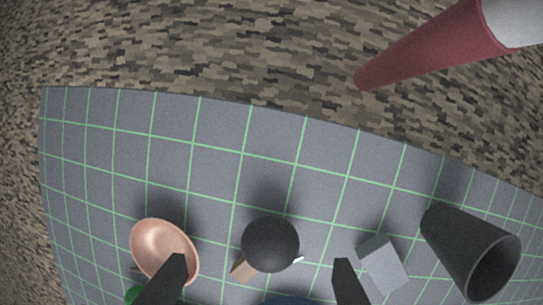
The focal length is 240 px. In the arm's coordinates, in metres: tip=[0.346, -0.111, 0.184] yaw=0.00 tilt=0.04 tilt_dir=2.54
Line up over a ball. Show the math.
Ball: pixel (270, 244)
Going straight down, the gripper lands at: (277, 178)
Offset right in the image ≈ -0.004 m
Offset up in the image ≈ -0.044 m
Image right, in the arm's axes = (cos(yaw), sin(yaw)) = (cos(0.00), sin(0.00)) = (1.000, 0.000)
Image up, in the arm's axes = (-sin(yaw), cos(yaw)) = (0.000, 1.000)
Move = offset right · image right + offset up · image up = -0.004 · (1.000, 0.000) + (-0.044) · (0.000, 1.000) = (-0.004, -0.044) m
Target = tip + move = (0.346, -0.111) + (-0.004, -0.044) = (0.342, -0.155) m
Distance to move = √((-0.004)² + (-0.044)²) = 0.044 m
Lined up before the move (within 0.02 m)? 0.044 ≥ 0.02, so no
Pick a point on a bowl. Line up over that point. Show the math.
Bowl: pixel (161, 245)
Going straight down, the gripper lands at: (277, 178)
Offset right in the image ≈ -0.142 m
Offset up in the image ≈ -0.083 m
Image right, in the arm's axes = (cos(yaw), sin(yaw)) = (cos(0.00), sin(0.00)) = (1.000, 0.000)
Image up, in the arm's axes = (-sin(yaw), cos(yaw)) = (0.000, 1.000)
Move = offset right · image right + offset up · image up = -0.142 · (1.000, 0.000) + (-0.083) · (0.000, 1.000) = (-0.142, -0.083) m
Target = tip + move = (0.346, -0.111) + (-0.142, -0.083) = (0.204, -0.194) m
Distance to move = √((-0.142)² + (-0.083)²) = 0.164 m
Lined up before the move (within 0.02 m)? 0.164 ≥ 0.02, so no
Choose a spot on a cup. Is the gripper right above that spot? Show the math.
Cup: pixel (467, 247)
Going straight down, the gripper lands at: (277, 178)
Offset right in the image ≈ 0.160 m
Offset up in the image ≈ -0.031 m
Image right, in the arm's axes = (cos(yaw), sin(yaw)) = (cos(0.00), sin(0.00)) = (1.000, 0.000)
Image up, in the arm's axes = (-sin(yaw), cos(yaw)) = (0.000, 1.000)
Move = offset right · image right + offset up · image up = 0.160 · (1.000, 0.000) + (-0.031) · (0.000, 1.000) = (0.160, -0.031) m
Target = tip + move = (0.346, -0.111) + (0.160, -0.031) = (0.506, -0.142) m
Distance to move = √(0.160² + (-0.031)²) = 0.163 m
Lined up (within 0.02 m)? 0.163 ≥ 0.02, so no
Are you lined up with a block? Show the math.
Block: pixel (242, 271)
Going straight down, the gripper lands at: (277, 178)
Offset right in the image ≈ -0.036 m
Offset up in the image ≈ -0.095 m
Image right, in the arm's axes = (cos(yaw), sin(yaw)) = (cos(0.00), sin(0.00)) = (1.000, 0.000)
Image up, in the arm's axes = (-sin(yaw), cos(yaw)) = (0.000, 1.000)
Move = offset right · image right + offset up · image up = -0.036 · (1.000, 0.000) + (-0.095) · (0.000, 1.000) = (-0.036, -0.095) m
Target = tip + move = (0.346, -0.111) + (-0.036, -0.095) = (0.310, -0.206) m
Distance to move = √((-0.036)² + (-0.095)²) = 0.102 m
Lined up (within 0.02 m)? 0.102 ≥ 0.02, so no
